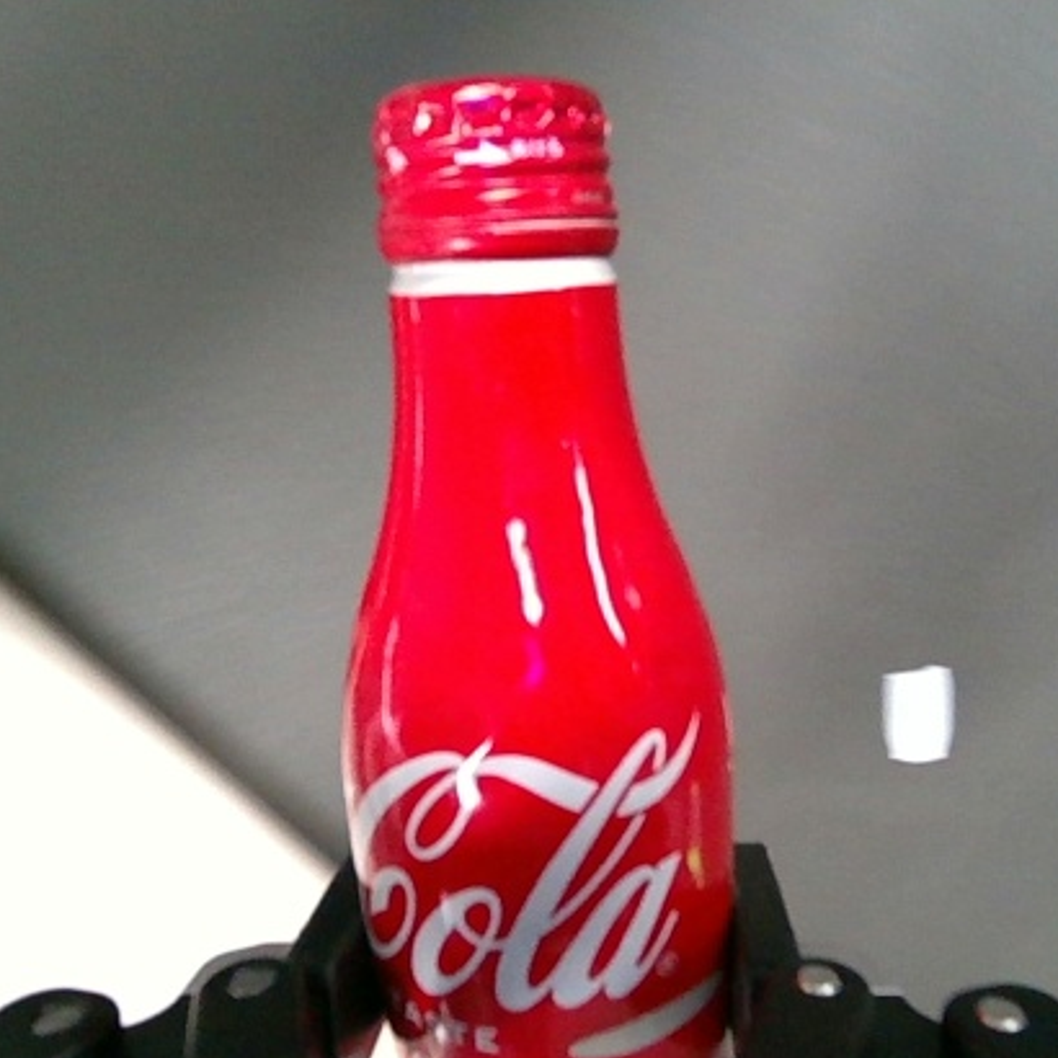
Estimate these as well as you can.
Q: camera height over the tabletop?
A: ~28.9 cm.
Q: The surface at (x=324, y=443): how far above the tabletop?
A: ~0.0 cm.
